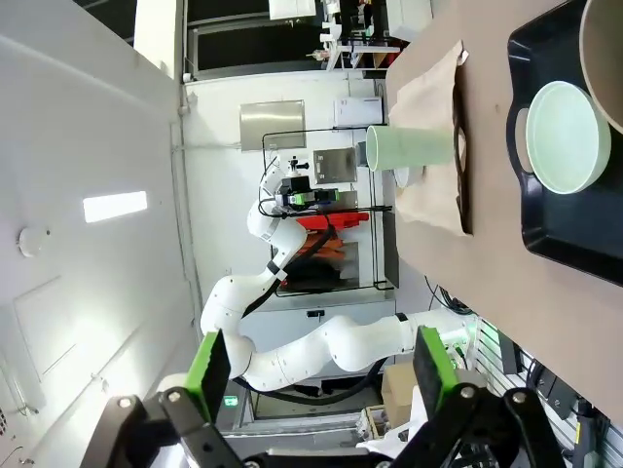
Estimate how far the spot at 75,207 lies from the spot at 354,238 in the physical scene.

The distance from the spot at 354,238 to the spot at 75,207 is 3321 millimetres.

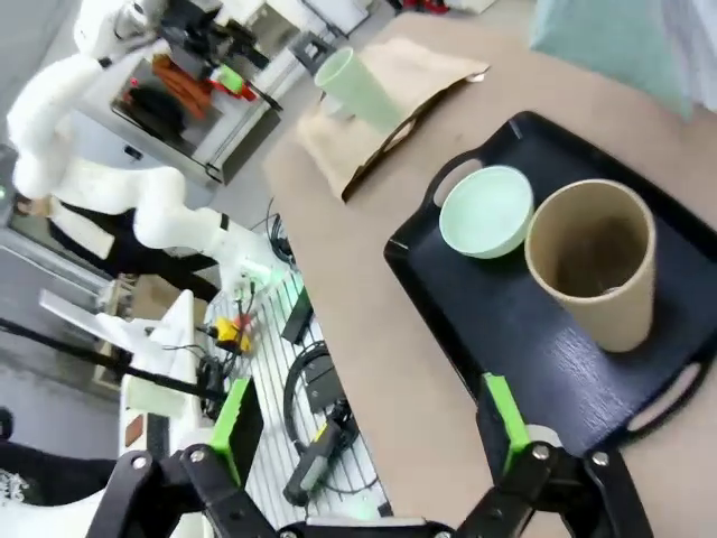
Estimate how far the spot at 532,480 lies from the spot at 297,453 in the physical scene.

The distance from the spot at 297,453 to the spot at 532,480 is 738 millimetres.

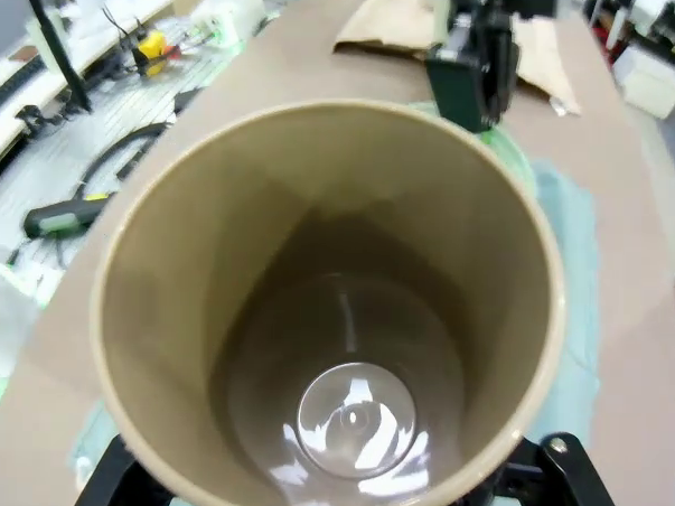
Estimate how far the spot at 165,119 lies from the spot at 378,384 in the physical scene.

The distance from the spot at 378,384 to the spot at 165,119 is 712 millimetres.

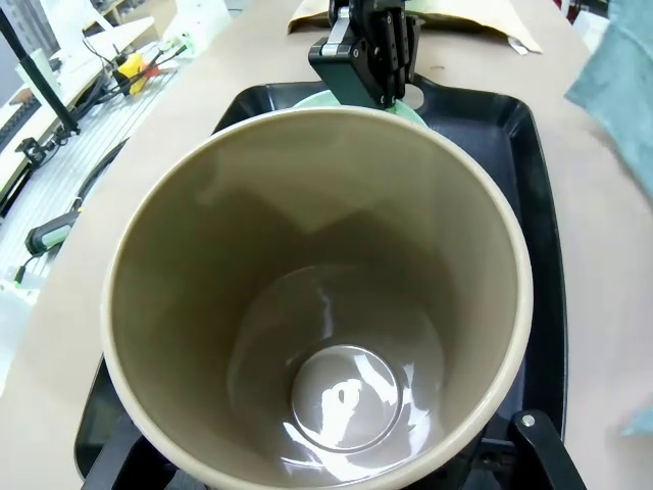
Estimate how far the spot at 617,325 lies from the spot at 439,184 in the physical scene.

The distance from the spot at 439,184 to the spot at 617,325 is 211 millimetres.

